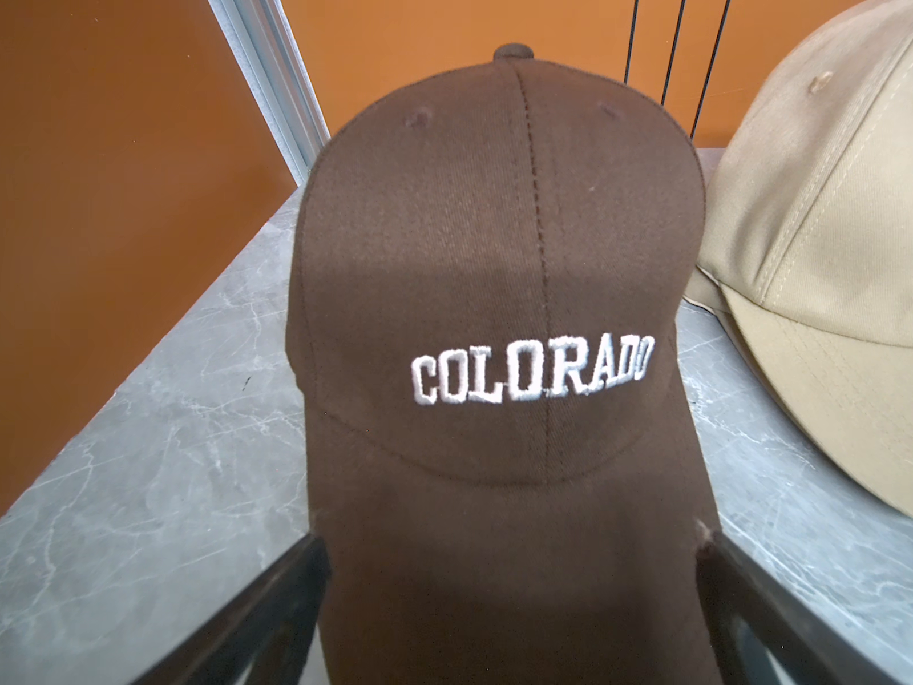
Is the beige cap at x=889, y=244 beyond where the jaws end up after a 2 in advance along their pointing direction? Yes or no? yes
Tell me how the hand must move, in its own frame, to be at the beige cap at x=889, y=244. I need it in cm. Go 16 cm to the right, 5 cm up and 10 cm forward.
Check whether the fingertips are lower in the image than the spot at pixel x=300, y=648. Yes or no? No.
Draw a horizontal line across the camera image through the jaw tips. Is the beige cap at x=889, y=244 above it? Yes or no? Yes.
